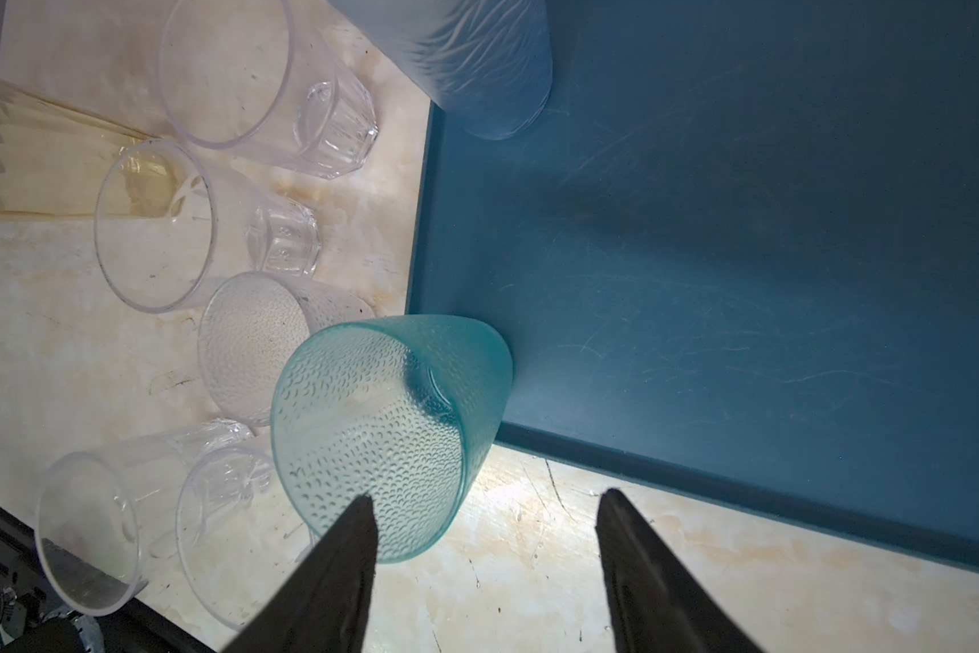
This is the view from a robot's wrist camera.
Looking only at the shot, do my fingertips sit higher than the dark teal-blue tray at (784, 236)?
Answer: nope
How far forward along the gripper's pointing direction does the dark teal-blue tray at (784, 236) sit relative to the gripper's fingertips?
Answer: about 5.1 in
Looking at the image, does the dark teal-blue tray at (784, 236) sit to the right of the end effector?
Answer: yep
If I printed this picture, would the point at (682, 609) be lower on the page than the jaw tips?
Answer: yep
